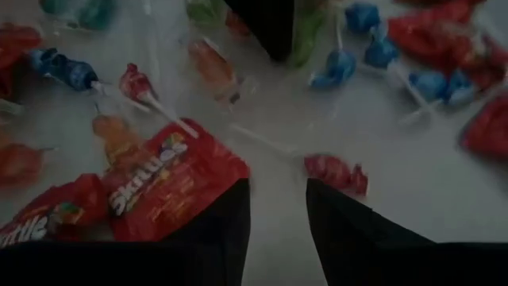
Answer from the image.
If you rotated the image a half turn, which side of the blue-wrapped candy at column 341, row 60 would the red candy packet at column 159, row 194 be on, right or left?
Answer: right
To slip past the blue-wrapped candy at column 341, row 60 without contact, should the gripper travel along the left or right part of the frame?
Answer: left
